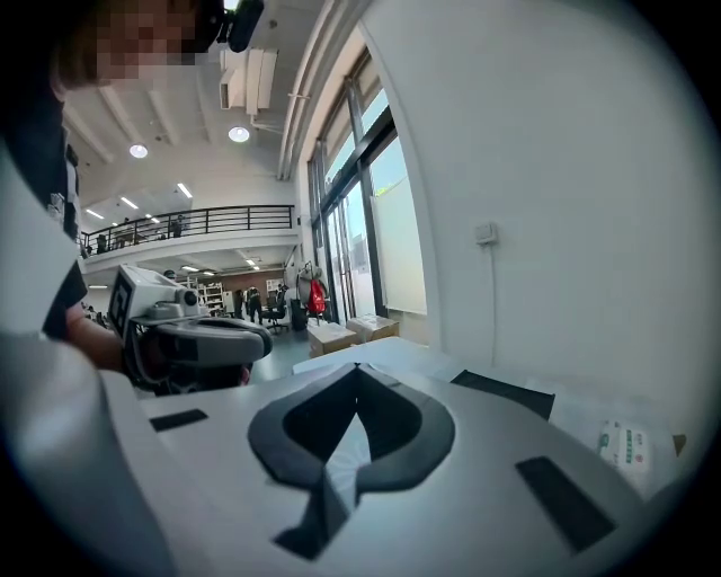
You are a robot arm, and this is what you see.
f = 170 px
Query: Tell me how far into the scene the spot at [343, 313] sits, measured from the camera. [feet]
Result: 10.0 feet
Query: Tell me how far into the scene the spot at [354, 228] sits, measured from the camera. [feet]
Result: 7.9 feet
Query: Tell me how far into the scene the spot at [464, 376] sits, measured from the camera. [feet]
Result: 1.3 feet
